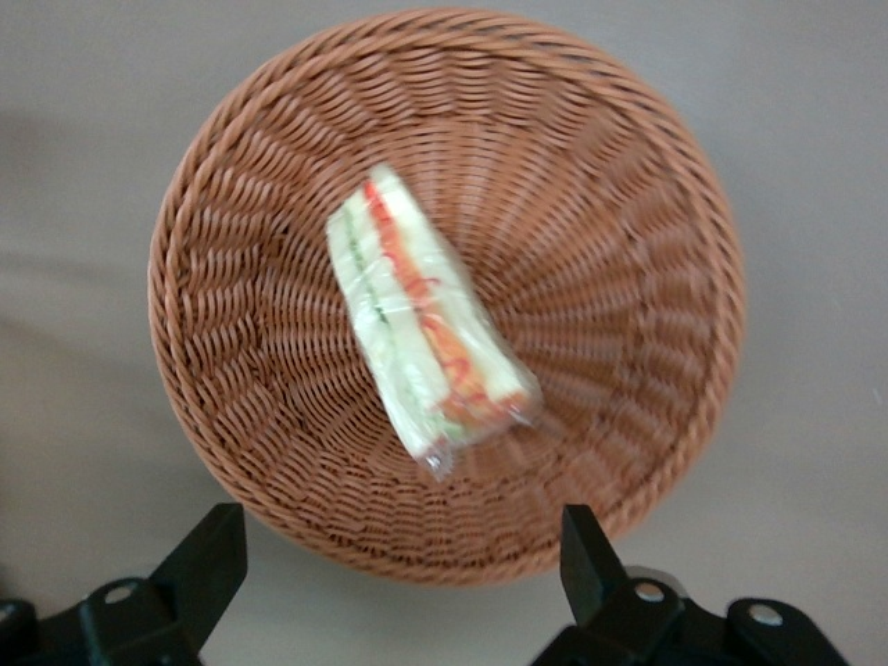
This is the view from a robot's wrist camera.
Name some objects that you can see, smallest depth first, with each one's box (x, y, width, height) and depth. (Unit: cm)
- wrapped sandwich: [326, 165, 214, 311]; 20.1 cm
- brown wicker basket: [148, 10, 596, 574]; 28.6 cm

